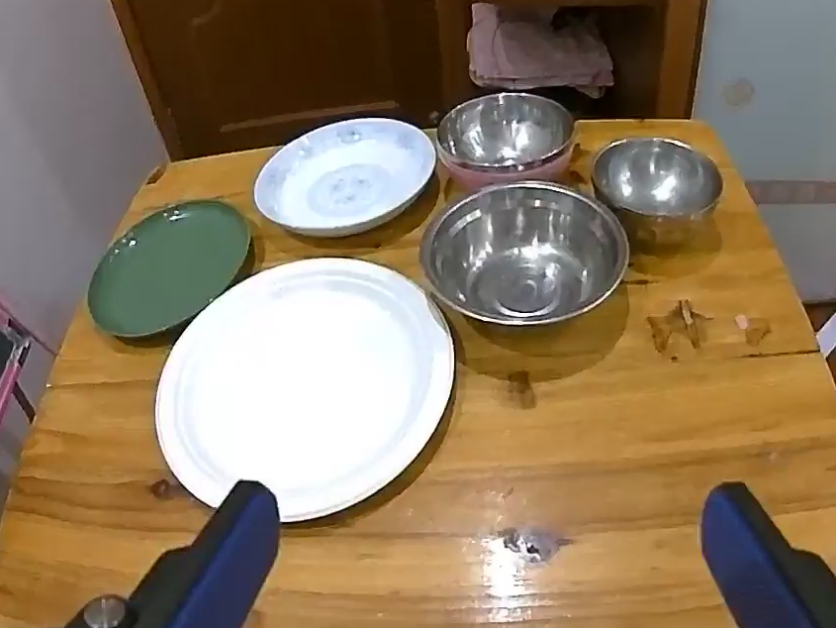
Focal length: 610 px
- The green plate at pixel <169, 266> stays where it is. Does the small steel bowl at pixel <657, 182> need to be moved left or right to reach it?
A. left B. right
- A.
- The green plate at pixel <169, 266> is fixed in place; which horizontal direction should the large white plate at pixel <306, 385> be shifted to reach it?
A. left B. right
- A.
- Getting the pink bowl at pixel <509, 141> to the large white plate at pixel <306, 385> means moving it which way on screen, right or left?
A. right B. left
- B.
- Seen in the photo, is the large steel bowl at pixel <523, 252> positioned left or right of the green plate at pixel <169, 266>?
A. left B. right
- B.
- I need to know whether the large steel bowl at pixel <523, 252> is too wide for fingers that open to 110 millimeters. Is it?
A. No B. Yes
- B.
